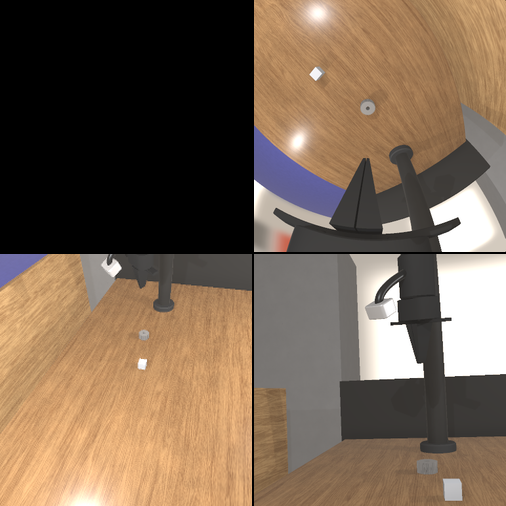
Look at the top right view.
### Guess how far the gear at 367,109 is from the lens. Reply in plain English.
The gear at 367,109 appears at a camera distance of 0.277 m.

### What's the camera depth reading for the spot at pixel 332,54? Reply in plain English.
The depth of the spot at pixel 332,54 is 0.204 m.

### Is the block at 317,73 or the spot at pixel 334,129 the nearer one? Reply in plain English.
Of the block at 317,73 and the spot at pixel 334,129, the camera is closer to the block at 317,73.

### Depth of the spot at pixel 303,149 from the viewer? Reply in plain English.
The spot at pixel 303,149 appears at a camera distance of 0.335 m.

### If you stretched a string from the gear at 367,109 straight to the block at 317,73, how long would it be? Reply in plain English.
The block at 317,73 lies at a distance from the gear at 367,109 of about 0.153 m.

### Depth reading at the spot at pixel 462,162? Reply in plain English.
The spot at pixel 462,162 lies at roughly 0.397 m from the camera.

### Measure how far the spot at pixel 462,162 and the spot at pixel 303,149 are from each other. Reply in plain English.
Measured in 3D, the distance from the spot at pixel 462,162 to the spot at pixel 303,149 is 0.675 m.

